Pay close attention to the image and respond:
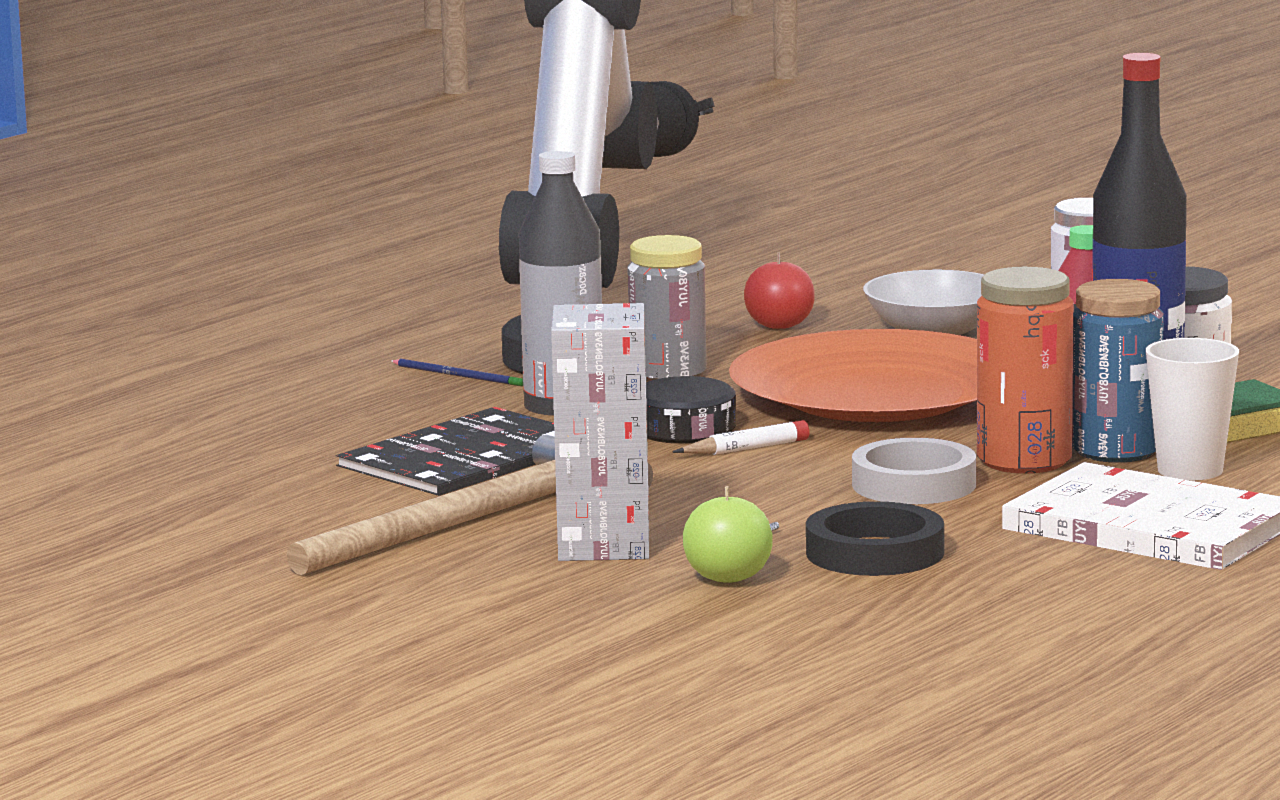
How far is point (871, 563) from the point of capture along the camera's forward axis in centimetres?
299.7

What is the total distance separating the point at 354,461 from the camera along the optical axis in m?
3.270

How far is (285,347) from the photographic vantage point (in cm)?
363.0

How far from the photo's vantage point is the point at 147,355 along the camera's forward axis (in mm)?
3615

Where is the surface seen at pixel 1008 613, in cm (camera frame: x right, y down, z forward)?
(26.4, 15.3, 291.4)

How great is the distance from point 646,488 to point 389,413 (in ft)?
1.491

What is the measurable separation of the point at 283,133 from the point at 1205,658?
6.164 feet

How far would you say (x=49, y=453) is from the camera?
10.954ft

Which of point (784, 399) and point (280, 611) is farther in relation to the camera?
point (784, 399)

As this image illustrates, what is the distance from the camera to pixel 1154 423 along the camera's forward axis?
3210mm

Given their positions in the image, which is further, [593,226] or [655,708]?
[593,226]

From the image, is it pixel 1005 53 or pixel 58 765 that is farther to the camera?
pixel 1005 53

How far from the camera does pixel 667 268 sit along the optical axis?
346.3 cm

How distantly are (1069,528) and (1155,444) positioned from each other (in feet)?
0.621

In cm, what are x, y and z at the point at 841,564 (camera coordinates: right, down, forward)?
(14.9, 12.1, 300.5)

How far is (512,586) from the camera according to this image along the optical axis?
2995mm

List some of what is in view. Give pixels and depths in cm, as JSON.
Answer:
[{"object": "book", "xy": [1147, 515], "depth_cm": 306.1}]

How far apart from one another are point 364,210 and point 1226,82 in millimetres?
1073
